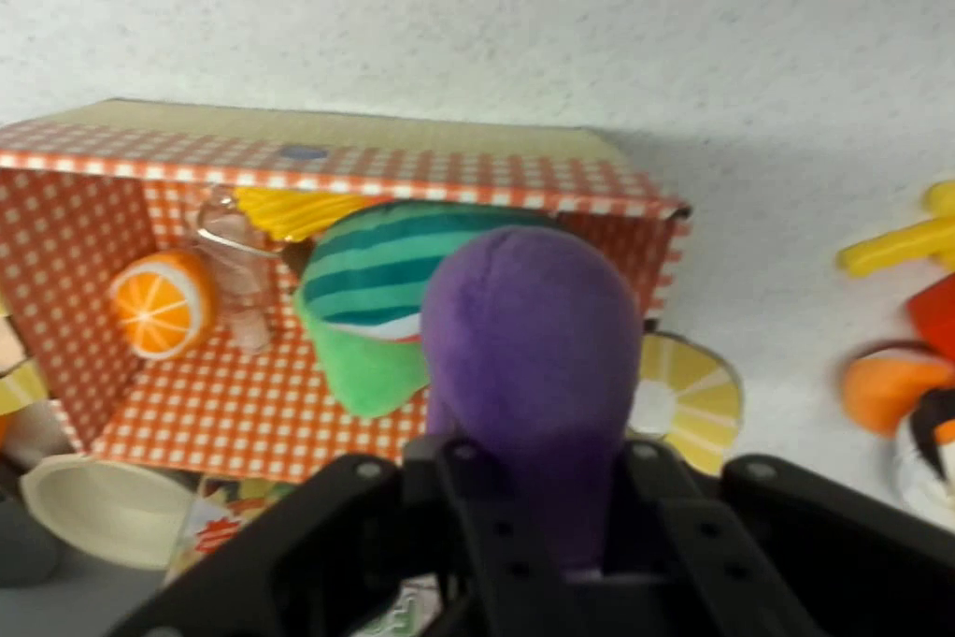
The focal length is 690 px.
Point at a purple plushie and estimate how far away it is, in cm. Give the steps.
Pixel: (530, 346)
Endpoints: (429, 375), (629, 414)
Apparent span = √((629 - 429)² + (414 - 375)²) = 204 px
Real span ≈ 3.9 cm
Distance = focal length × real span / apparent span = 690 × 3.9 / 204 = 13.2 cm
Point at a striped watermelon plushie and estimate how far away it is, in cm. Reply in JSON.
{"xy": [384, 271], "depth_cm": 23.2}
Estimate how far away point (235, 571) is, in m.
0.095
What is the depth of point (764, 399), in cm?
40.3
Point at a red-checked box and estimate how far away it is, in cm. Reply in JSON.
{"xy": [230, 172], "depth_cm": 22.7}
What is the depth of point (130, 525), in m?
0.578
